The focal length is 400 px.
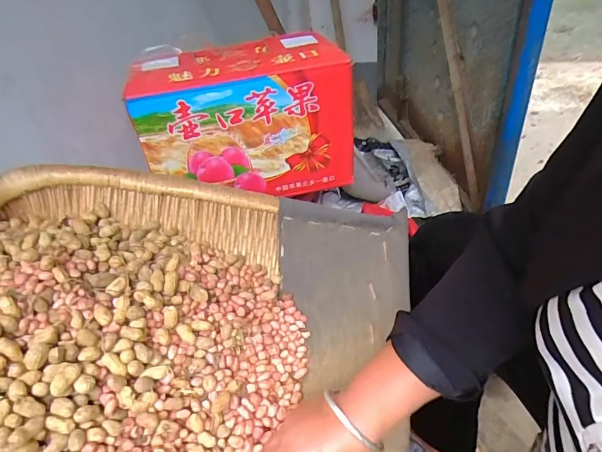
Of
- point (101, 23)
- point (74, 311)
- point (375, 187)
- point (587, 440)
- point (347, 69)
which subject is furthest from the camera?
point (375, 187)

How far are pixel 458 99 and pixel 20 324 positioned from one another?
1105mm

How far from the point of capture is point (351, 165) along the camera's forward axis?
0.75m

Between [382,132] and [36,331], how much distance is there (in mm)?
1585

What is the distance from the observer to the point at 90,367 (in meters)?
0.40

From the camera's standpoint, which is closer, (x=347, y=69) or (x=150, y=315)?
(x=150, y=315)

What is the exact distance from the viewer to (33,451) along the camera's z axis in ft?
1.13

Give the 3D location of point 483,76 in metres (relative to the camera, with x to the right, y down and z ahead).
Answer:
(0.447, -0.366, 0.982)

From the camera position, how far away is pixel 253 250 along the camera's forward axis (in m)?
0.59

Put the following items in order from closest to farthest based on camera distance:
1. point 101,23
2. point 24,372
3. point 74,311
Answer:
point 24,372
point 74,311
point 101,23

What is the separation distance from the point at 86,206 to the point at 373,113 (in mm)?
1401

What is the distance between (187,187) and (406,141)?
0.99 m

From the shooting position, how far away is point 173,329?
46.3 cm

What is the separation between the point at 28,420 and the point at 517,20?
3.219 ft

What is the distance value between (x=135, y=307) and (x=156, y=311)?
2.6 cm

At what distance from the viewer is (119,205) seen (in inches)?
23.94

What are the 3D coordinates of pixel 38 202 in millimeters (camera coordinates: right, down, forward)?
(-391, -34, 598)

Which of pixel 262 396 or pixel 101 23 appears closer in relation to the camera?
pixel 262 396

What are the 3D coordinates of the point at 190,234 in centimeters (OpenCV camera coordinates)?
(-16.5, 1.3, 60.1)

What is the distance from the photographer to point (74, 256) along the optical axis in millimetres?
503

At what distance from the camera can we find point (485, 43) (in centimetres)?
95.4

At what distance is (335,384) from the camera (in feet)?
1.53
